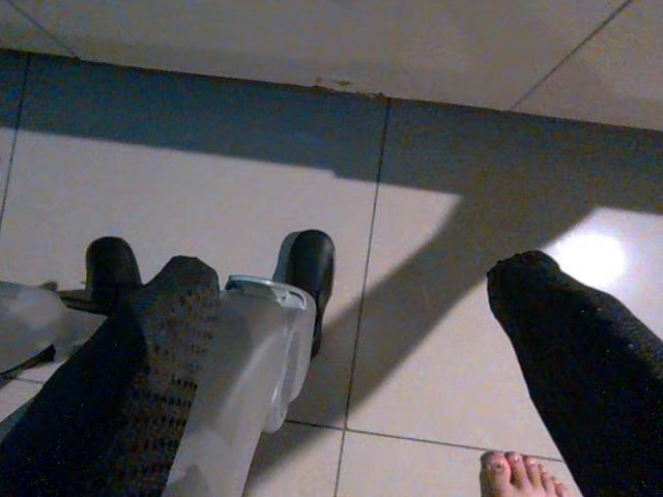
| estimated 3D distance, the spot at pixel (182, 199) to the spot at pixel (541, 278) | 0.59 metres. |
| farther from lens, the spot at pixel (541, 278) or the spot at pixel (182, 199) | The spot at pixel (182, 199). |
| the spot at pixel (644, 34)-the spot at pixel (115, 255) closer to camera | The spot at pixel (644, 34). |
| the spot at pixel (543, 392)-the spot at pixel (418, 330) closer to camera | The spot at pixel (543, 392). |
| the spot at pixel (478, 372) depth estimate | 0.60 metres. |
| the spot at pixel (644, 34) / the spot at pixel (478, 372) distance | 0.44 metres. |
